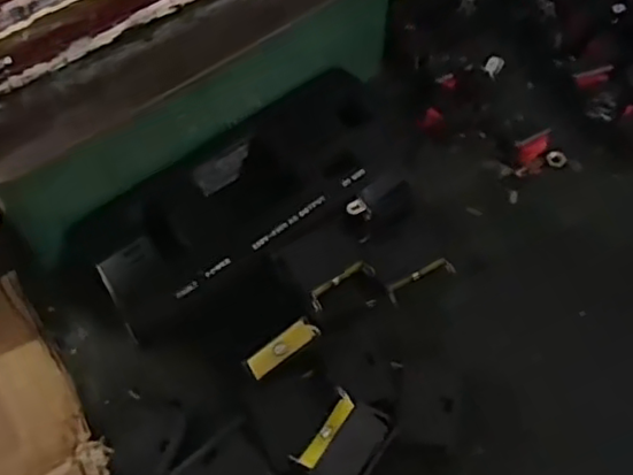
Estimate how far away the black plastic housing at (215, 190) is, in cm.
30.4
